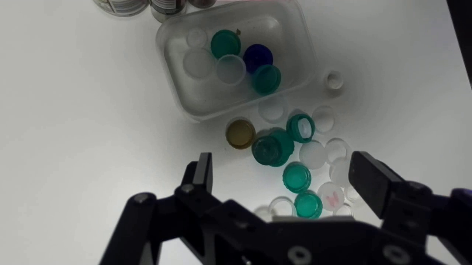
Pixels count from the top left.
the tilted green cap located at <304, 127> camera distance: 14 in
viewer distance to the loose green caps: 14 in
range the brown cap located at <240, 134> to the tabletop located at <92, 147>: 7 in
